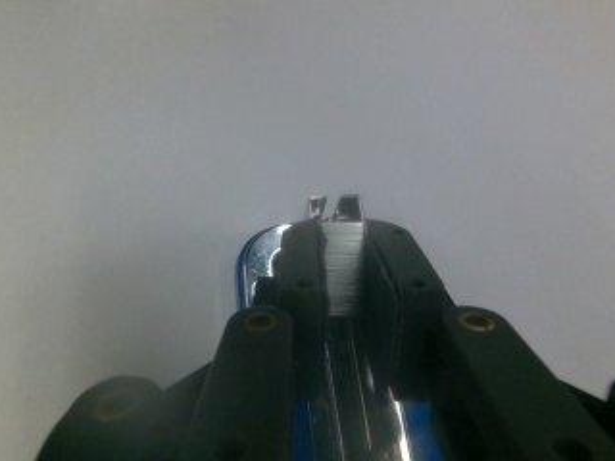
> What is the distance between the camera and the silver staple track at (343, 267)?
~3.8 in
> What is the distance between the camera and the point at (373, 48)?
~7.7 in
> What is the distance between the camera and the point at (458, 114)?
~7.2 in
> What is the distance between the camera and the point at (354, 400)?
~3.6 in
